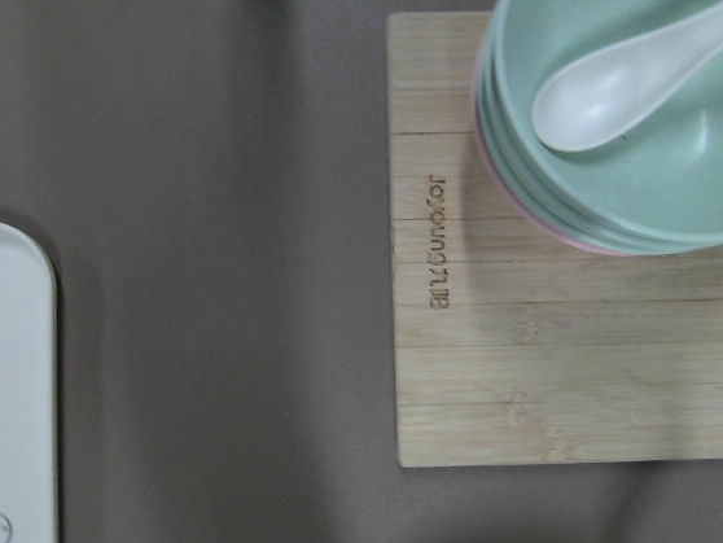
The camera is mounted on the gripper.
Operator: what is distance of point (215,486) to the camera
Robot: ~33.1 centimetres.
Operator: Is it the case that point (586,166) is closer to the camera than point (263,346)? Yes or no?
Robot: Yes.
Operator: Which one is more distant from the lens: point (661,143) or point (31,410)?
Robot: Point (31,410).
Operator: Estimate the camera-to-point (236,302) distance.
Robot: ~32.8 centimetres.
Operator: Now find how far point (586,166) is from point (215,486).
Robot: ~25.2 centimetres.
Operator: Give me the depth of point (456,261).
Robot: ~31.1 centimetres.
